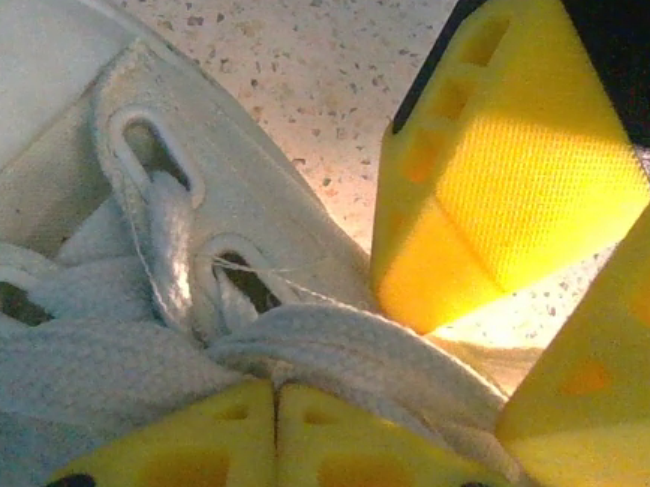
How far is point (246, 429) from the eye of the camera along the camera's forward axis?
0.075m

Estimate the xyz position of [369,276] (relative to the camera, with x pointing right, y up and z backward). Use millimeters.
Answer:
(8, -6, -114)

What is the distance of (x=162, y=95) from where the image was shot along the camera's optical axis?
11.3 centimetres

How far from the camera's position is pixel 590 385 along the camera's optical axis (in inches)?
2.71

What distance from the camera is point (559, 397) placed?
71 millimetres

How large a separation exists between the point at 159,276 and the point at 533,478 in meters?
0.062

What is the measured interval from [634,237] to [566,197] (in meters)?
0.046

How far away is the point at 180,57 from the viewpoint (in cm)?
12.4

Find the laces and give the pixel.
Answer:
[90,363]

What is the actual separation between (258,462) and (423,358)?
3.4 centimetres

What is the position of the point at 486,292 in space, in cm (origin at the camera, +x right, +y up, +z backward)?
(3.0, -0.9, -11.6)

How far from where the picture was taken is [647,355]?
0.065 metres

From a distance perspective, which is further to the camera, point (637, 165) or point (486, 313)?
point (486, 313)

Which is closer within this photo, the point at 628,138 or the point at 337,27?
the point at 628,138

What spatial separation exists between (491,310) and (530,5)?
11.5cm

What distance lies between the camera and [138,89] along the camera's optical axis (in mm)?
110

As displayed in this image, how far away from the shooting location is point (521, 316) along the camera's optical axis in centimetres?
20.0

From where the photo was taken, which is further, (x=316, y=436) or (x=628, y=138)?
(x=628, y=138)
